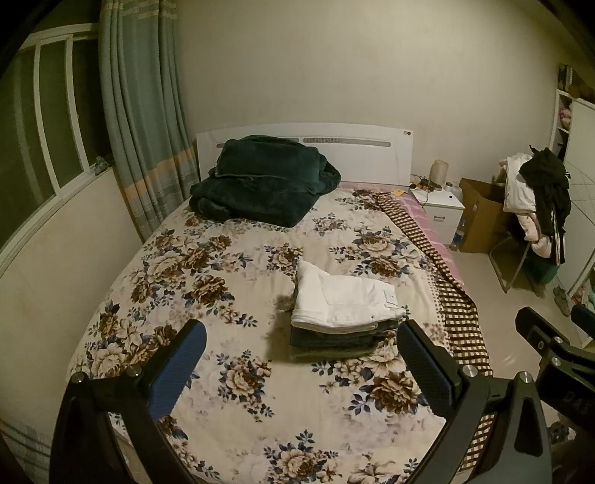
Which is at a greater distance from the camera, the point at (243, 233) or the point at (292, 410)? Between the point at (243, 233) and the point at (292, 410), the object deeper in the scene is the point at (243, 233).
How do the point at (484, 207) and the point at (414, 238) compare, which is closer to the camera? The nearer to the camera, of the point at (484, 207) and the point at (414, 238), is the point at (414, 238).
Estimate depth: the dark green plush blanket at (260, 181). In this image, the depth of the dark green plush blanket at (260, 181) is roughly 1.36 m.
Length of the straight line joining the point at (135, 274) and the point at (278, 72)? The direct distance between the point at (135, 274) and the point at (278, 72) works out to 1.69 m.
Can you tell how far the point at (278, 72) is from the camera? The distance from the camera to the point at (278, 72) is 1.43 m.
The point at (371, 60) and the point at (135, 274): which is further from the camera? As for the point at (371, 60) and the point at (135, 274), the farther away is the point at (371, 60).
